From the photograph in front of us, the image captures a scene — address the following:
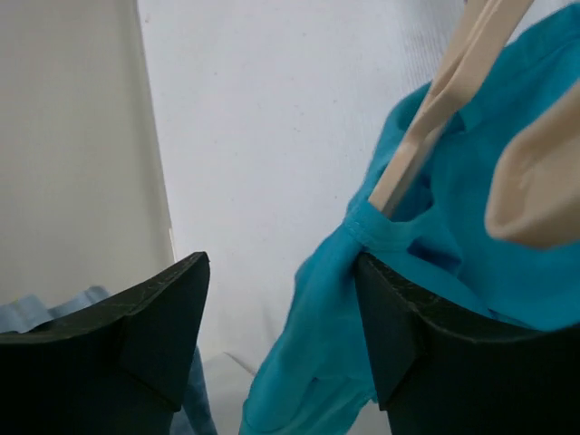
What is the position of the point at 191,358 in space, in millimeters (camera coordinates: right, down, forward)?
(-36, 49, 128)

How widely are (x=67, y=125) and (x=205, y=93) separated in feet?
0.710

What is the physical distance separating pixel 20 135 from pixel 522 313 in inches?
23.99

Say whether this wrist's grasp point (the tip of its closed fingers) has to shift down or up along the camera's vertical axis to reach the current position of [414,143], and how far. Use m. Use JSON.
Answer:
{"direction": "up", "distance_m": 0.047}

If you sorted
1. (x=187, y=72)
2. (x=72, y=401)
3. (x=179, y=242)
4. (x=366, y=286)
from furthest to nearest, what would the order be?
1. (x=179, y=242)
2. (x=187, y=72)
3. (x=366, y=286)
4. (x=72, y=401)

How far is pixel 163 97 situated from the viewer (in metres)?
0.579

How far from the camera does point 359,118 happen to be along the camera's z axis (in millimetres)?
355

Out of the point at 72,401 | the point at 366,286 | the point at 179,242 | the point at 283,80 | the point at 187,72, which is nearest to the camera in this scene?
the point at 72,401

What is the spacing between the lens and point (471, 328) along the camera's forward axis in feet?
0.227

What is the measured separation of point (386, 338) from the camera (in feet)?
0.325

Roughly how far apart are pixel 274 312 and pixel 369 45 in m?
0.322

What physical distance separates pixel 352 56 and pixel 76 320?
0.350 metres

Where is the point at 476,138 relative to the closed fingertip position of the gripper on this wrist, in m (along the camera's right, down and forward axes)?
(0.141, -0.078, 0.110)

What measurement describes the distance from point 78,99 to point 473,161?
0.563 metres

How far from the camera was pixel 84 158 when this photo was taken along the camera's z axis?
1.772 ft

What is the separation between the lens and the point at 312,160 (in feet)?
1.301

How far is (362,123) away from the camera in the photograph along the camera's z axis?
1.158 ft

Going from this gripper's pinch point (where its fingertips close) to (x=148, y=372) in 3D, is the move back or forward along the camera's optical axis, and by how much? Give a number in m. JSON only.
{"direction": "back", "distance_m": 0.059}

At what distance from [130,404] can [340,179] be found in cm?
31.9

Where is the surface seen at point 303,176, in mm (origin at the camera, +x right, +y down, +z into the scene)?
(12, -53, 407)

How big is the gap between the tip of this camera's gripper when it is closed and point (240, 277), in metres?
0.353

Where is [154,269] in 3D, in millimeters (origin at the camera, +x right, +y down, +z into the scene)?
(-237, 81, 607)

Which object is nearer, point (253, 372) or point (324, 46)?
point (324, 46)

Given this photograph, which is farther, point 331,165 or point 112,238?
point 112,238

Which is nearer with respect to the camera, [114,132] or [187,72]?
[187,72]

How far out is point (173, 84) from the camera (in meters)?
0.558

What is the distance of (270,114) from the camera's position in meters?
0.430
